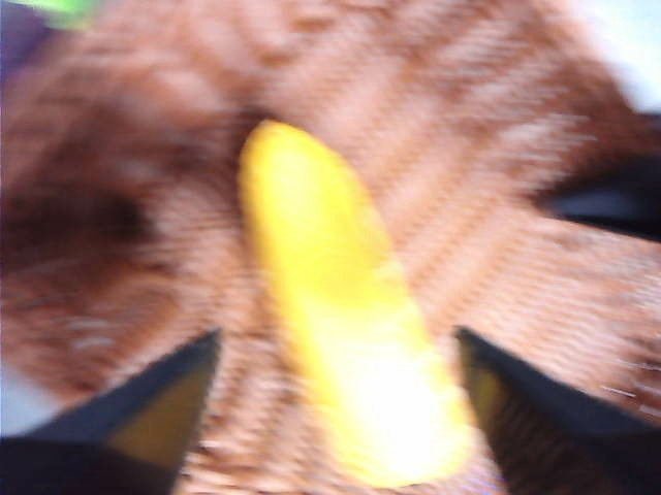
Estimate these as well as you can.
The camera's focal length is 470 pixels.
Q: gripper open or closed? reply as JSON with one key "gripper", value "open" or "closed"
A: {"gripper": "open"}
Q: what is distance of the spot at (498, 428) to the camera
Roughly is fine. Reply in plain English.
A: Close to 11 cm.
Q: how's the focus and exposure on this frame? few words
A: Blurry, with overexposed highlights
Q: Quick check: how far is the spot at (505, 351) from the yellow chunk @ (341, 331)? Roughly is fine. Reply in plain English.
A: It's about 7 cm.
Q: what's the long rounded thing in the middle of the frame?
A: It's a smooth yellow elongated object with a tapered top end, but I can't tell exactly what it is.
